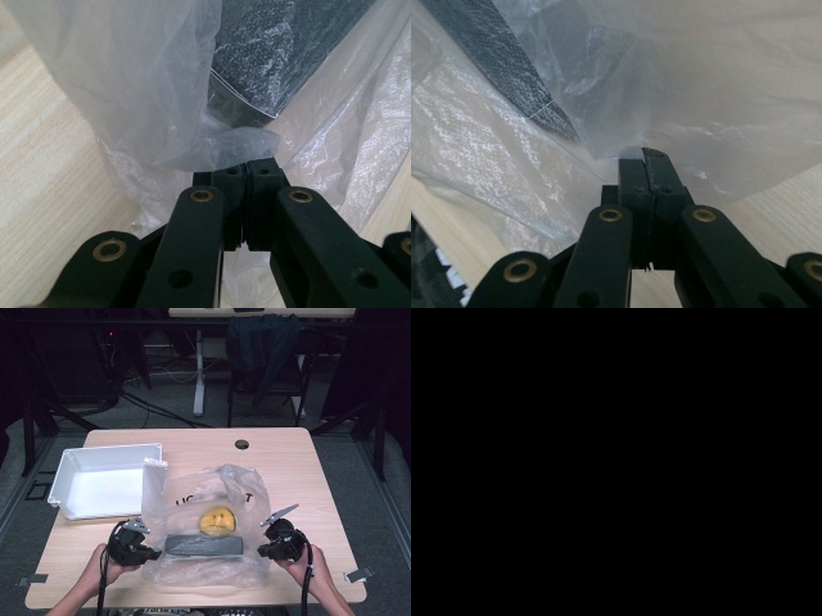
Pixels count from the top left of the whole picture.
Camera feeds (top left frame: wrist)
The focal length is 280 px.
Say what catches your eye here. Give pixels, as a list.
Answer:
- dark block (271, 52)
- film (155, 97)

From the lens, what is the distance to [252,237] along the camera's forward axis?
0.274 feet

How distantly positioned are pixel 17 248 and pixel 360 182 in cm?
16.7

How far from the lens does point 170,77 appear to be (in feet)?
0.383

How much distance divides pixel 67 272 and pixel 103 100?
87mm

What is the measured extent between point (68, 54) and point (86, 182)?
59mm

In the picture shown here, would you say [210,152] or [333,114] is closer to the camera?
[210,152]

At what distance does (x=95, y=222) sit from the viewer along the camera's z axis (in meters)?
0.127

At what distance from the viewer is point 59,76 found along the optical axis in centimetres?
13.4

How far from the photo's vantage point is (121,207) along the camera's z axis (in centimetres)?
12.8

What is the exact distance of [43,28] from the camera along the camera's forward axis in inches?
5.37

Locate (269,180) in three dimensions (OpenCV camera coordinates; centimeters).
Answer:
(1.9, 0.8, 8.2)

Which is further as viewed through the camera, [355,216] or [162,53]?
[355,216]

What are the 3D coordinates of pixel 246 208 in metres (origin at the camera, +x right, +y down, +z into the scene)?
(0.013, 0.017, 0.085)

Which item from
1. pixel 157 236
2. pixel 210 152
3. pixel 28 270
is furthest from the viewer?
pixel 28 270

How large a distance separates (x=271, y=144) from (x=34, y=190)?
105 millimetres

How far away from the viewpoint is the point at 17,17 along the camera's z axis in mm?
142

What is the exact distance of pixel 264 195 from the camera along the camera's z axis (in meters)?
0.082
